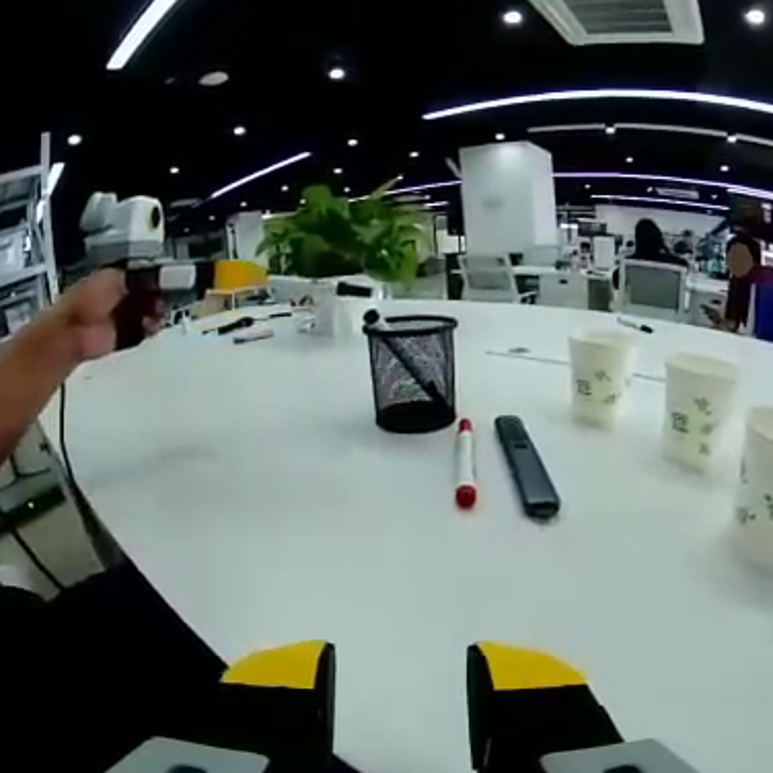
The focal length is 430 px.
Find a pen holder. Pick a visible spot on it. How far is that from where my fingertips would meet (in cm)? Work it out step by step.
Where the fingertips would meet: pixel (423, 628), depth ≈ 12.8 cm
Pen holder: pixel (410, 350), depth ≈ 36.8 cm
Forward = object depth − fingertip depth = 36.8 − 12.8 = 24.0 cm
Right of the fingertips ≈ 0.8 cm
Down from the fingertips ≈ -14.3 cm
Total distance = √(forward² + right² + down²) = √(24.0² + 0.8² + (-14.3)²) = 27.9 cm
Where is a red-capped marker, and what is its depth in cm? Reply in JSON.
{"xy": [465, 467], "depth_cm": 31.5}
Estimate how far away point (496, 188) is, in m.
4.535
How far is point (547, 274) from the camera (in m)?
2.962
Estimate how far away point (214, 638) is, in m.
0.195
